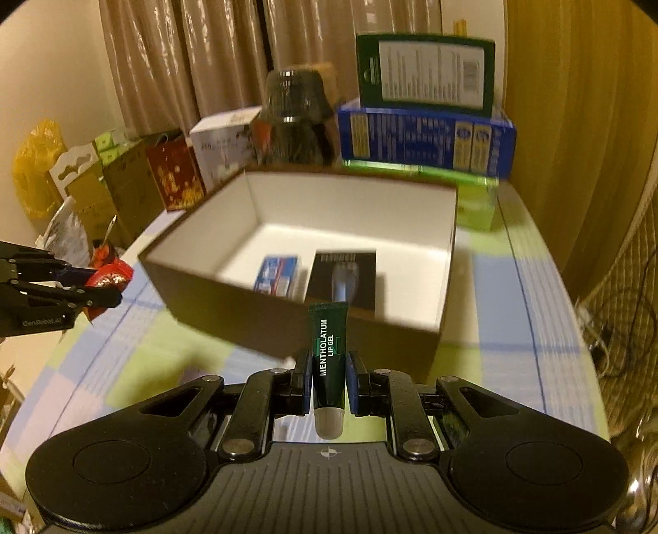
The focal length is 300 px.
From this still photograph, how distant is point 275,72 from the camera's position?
411 mm

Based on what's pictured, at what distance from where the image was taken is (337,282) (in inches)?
13.87

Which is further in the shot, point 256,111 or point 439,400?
point 256,111

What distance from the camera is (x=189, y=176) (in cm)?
56.4

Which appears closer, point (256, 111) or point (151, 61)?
point (256, 111)

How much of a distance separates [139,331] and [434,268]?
0.435 m

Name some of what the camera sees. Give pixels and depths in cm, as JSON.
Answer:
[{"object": "black carton", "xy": [343, 279], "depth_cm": 35.4}]

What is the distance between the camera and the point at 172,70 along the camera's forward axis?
3.672ft

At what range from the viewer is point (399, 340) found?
22.5 cm

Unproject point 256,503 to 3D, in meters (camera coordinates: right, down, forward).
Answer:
(-0.012, 0.037, 0.040)

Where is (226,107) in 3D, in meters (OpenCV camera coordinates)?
(-0.517, -0.898, 1.325)

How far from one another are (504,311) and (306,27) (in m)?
1.415

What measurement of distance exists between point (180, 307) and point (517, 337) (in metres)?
0.416

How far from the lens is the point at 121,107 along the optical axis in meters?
1.289

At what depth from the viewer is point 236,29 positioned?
1006 mm

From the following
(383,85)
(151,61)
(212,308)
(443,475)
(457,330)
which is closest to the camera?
(443,475)

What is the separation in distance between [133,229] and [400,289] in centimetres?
115.1

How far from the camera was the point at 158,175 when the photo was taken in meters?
0.549
